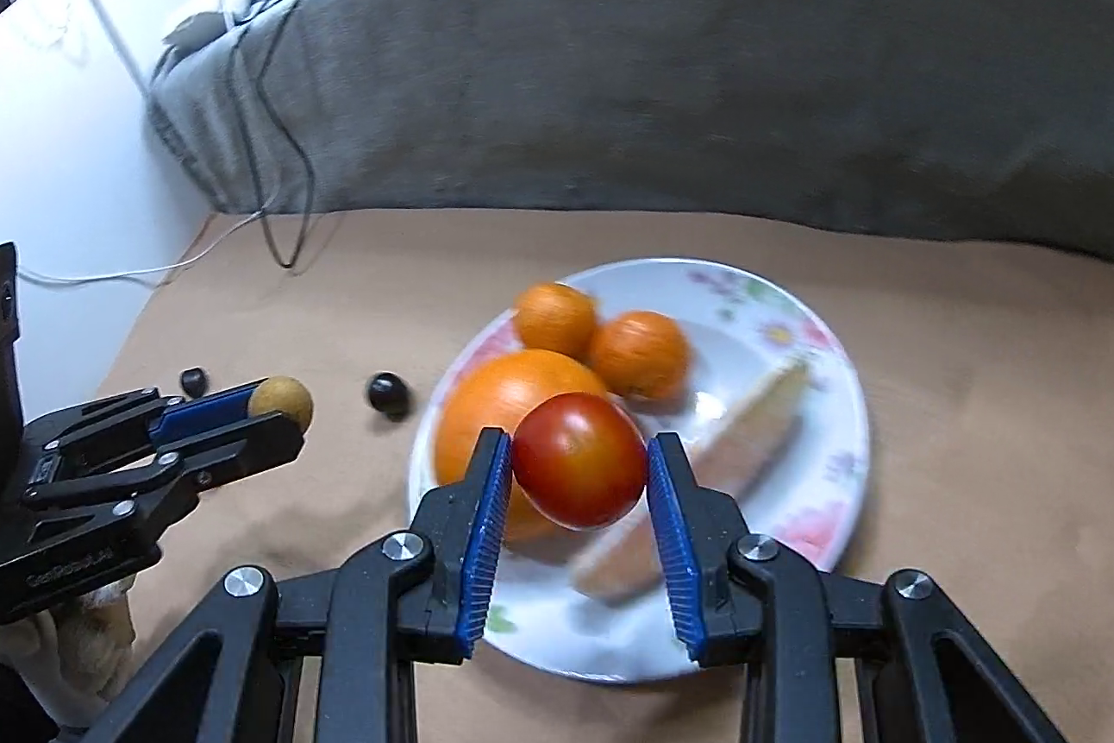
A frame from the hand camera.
The pale fruit wedge stays where it is. Does the flowered white plate at (742, 325) need to move up or down in the image to get there?
1: up
2: down
Answer: 2
If the robot picked up the flowered white plate at (742, 325) and set it down at the red tomato at (575, 450), would the object move farther from the camera or closer to the camera?
1: farther
2: closer
Answer: 2
To drag the red tomato at (575, 450) across to the flowered white plate at (742, 325), does it go up or down in the image?
1: down
2: up
Answer: 2
Assess: is the red tomato at (575, 450) narrow enough for a finger spread of 1.2 centimeters?
1: No
2: Yes
Answer: 1
